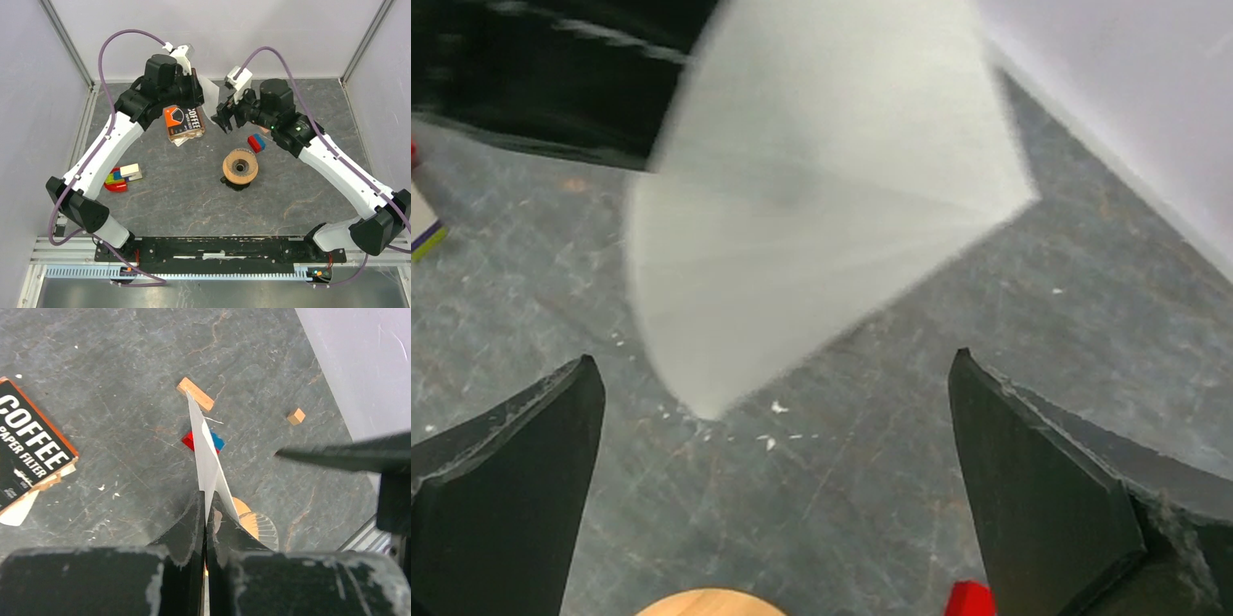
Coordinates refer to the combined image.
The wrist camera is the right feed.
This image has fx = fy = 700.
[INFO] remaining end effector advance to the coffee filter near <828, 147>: 40 millimetres.
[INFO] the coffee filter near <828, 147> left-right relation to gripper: Right.
